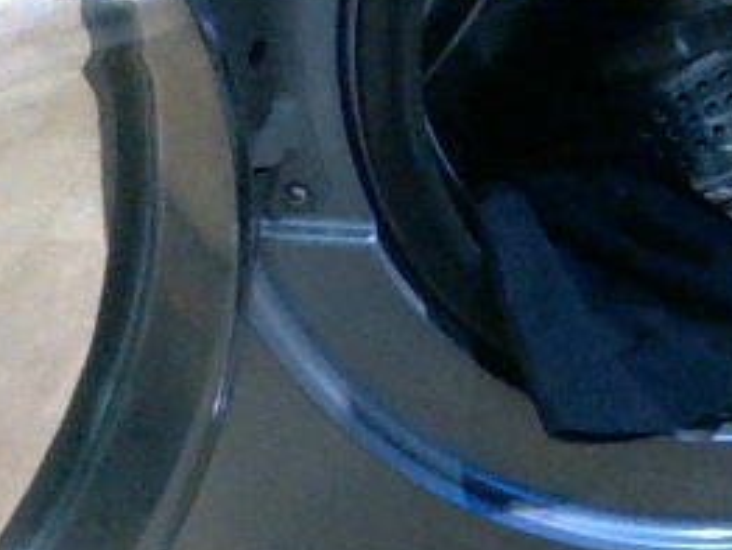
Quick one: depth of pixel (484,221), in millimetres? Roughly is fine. 569 mm.
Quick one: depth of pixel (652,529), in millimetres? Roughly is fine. 585 mm.
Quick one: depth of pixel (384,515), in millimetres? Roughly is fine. 604 mm.
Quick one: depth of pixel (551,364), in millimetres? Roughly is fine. 550 mm.
